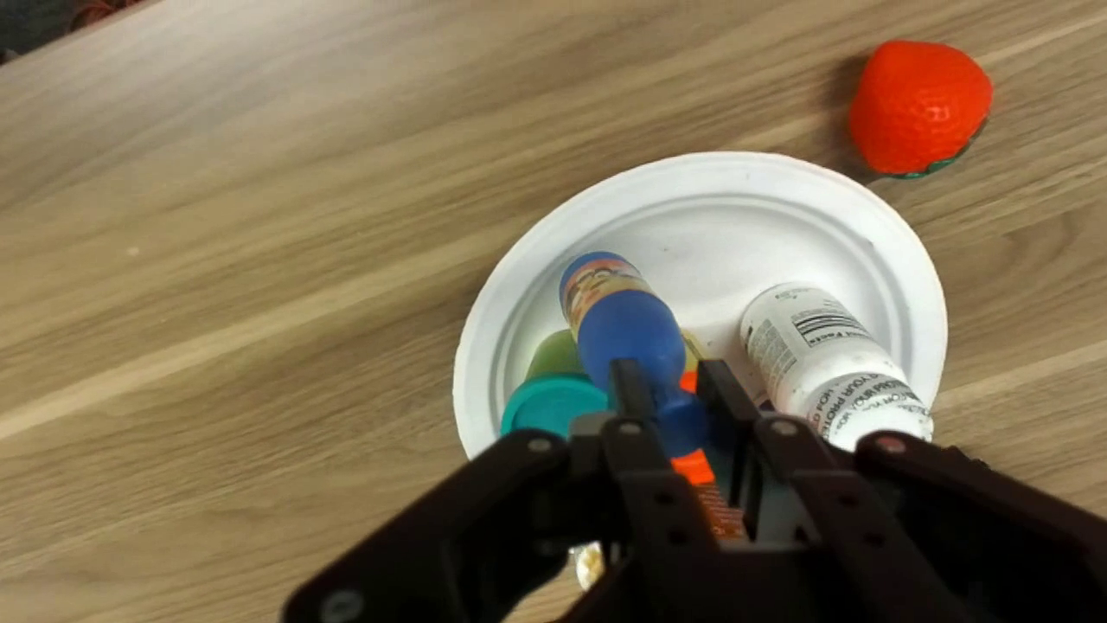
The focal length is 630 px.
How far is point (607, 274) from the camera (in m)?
0.22
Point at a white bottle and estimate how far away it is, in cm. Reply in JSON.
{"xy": [835, 382], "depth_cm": 22.1}
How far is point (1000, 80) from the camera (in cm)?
24.9
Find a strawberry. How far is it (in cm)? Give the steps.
Position in the image: (920, 106)
Endpoints: (858, 90), (980, 131)
Span in pixels = √((980 − 858)² + (131 − 90)²) = 129 px
Actual span ≈ 4.2 cm
Distance = focal length × actual span ÷ span in pixels = 630 × 4.2 ÷ 129 = 20.5 cm
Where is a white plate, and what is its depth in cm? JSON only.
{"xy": [732, 223], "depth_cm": 26.7}
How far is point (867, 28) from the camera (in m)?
0.24
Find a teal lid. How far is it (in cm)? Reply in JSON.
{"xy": [555, 399], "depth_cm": 24.2}
